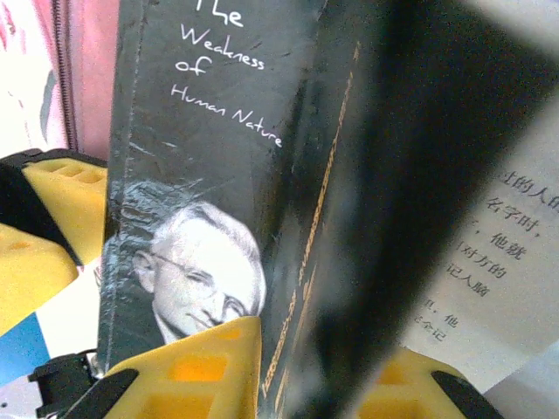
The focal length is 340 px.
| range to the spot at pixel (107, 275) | 14cm. |
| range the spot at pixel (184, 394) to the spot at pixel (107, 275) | 9cm. |
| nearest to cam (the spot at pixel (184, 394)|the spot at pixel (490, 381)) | The spot at pixel (184, 394). |
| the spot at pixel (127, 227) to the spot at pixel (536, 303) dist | 13cm. |
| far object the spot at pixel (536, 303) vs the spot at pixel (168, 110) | The spot at pixel (168, 110). |
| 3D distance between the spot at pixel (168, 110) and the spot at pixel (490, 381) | 13cm. |
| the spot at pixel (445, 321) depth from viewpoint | 11cm. |
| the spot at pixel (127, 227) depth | 13cm. |
